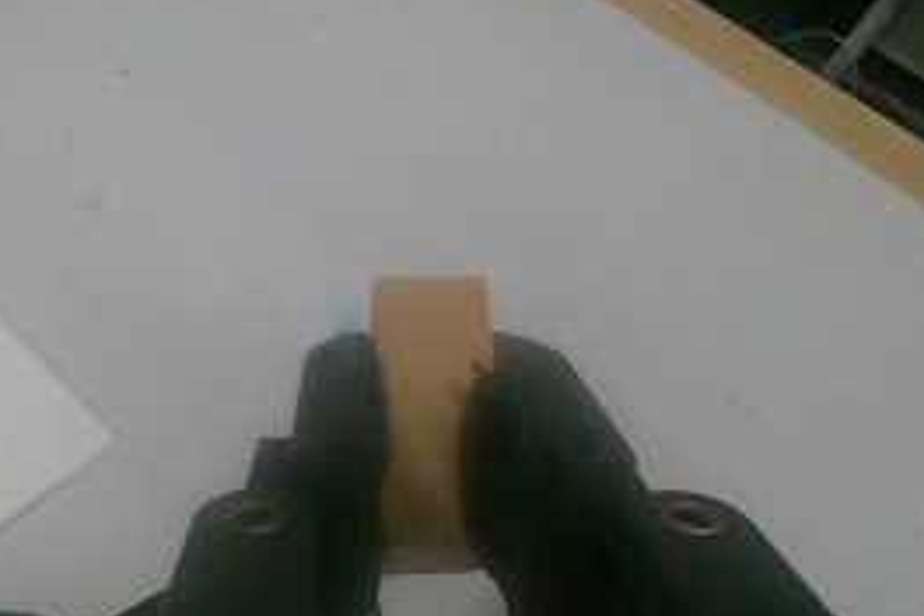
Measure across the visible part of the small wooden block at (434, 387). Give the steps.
Physical size ≈ 3.8 cm
Endpoints: (428, 279), (445, 569)
Apparent size = √((445 − 428)² + (569 − 279)²) = 290 px
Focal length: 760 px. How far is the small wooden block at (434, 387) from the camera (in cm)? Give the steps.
Depth = focal length × physical size / apparent size = 760 × 3.8 / 290 = 10.0 cm
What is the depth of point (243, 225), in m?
0.262
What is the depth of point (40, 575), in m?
0.186
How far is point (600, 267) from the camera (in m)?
0.285
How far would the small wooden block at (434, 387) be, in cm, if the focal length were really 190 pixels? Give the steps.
Depth = focal length × physical size / apparent size = 190 × 3.8 / 290 = 2.5 cm
